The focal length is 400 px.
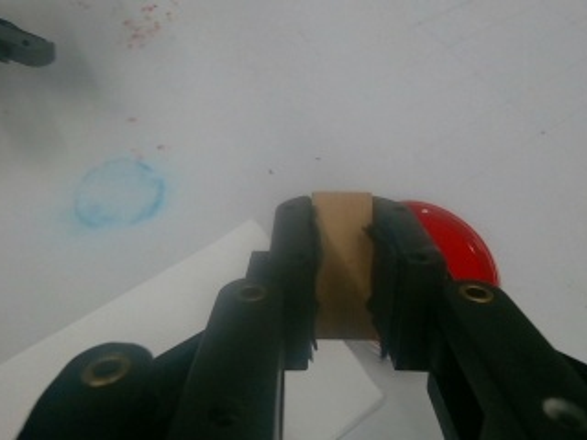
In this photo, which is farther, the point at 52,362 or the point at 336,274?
the point at 52,362

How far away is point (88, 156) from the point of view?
0.235 metres

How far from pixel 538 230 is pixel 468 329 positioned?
0.184 metres

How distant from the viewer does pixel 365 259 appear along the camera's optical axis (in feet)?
0.312

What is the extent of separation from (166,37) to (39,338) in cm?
20.8

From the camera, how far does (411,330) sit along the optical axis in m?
0.078

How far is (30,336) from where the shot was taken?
0.188 meters

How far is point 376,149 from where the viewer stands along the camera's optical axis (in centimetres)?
23.7

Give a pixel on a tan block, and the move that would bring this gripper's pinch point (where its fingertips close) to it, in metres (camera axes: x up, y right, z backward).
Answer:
[342,263], offset (-0.004, -0.001, 0.017)

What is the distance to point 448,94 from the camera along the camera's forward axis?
0.258 m

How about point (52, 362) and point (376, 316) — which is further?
point (52, 362)

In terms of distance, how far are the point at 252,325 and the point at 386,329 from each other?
0.032m

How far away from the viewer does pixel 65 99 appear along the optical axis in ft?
0.837

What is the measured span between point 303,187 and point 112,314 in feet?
0.379

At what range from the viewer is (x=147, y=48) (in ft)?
0.908

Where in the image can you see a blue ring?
(120, 193)

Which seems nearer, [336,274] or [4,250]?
[336,274]

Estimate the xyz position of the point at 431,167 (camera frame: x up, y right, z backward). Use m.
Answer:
(0.031, 0.081, -0.231)

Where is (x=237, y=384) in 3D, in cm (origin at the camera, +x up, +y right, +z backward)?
(-2.2, -0.7, -5.3)
